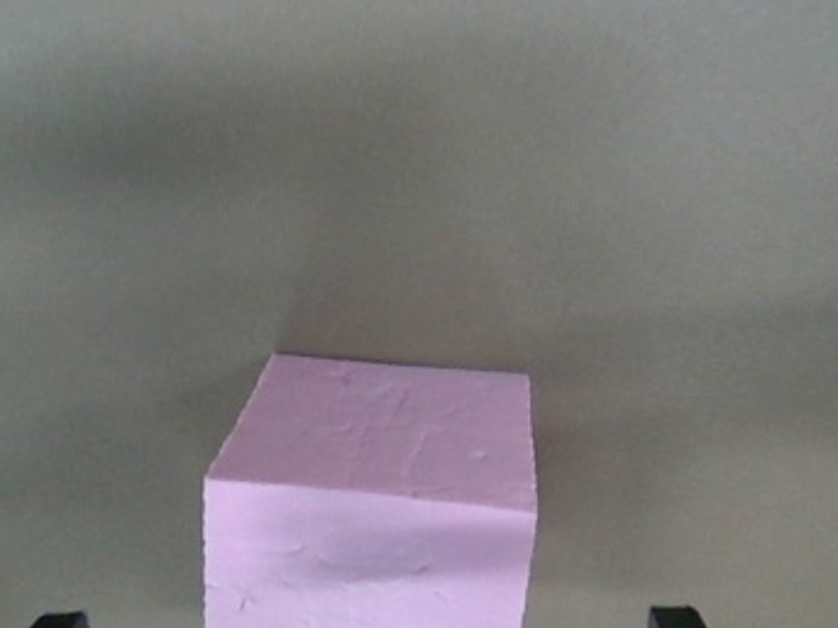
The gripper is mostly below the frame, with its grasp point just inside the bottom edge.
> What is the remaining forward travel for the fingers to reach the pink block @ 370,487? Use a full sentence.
The along-axis distance from the fingertips to the pink block @ 370,487 works out to 1.7 centimetres.
